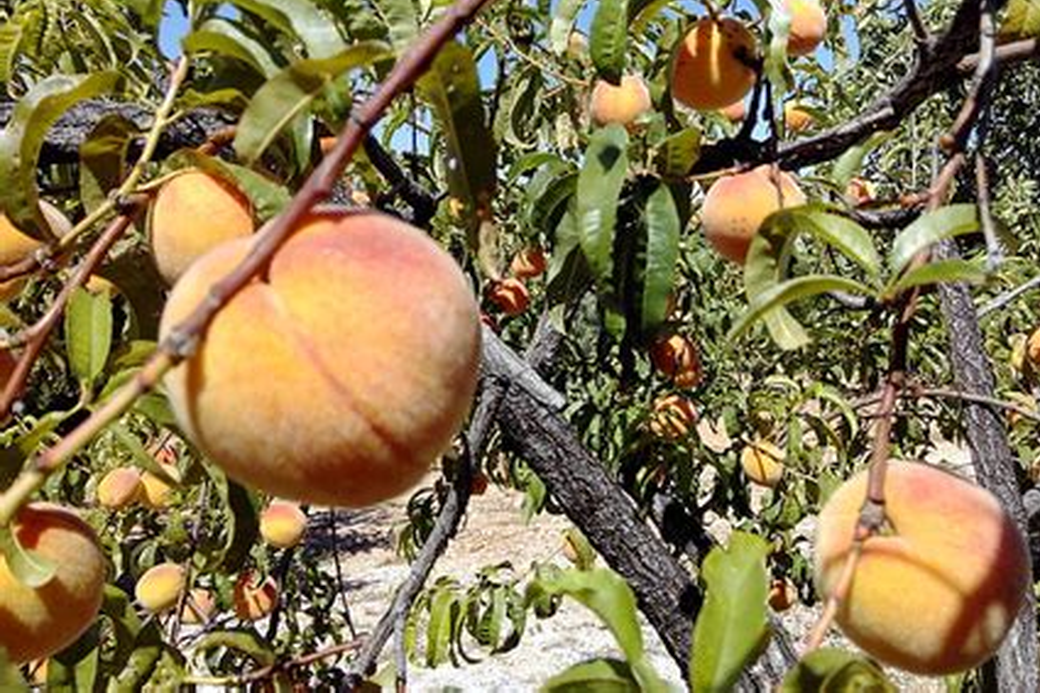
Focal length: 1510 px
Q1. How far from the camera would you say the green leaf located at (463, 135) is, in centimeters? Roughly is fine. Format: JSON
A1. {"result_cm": 77}

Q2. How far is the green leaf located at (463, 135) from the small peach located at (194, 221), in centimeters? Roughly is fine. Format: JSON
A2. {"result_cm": 16}

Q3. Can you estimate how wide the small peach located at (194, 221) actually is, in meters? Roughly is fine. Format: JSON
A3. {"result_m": 0.06}

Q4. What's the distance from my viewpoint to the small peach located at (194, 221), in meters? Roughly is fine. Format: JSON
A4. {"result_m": 0.80}

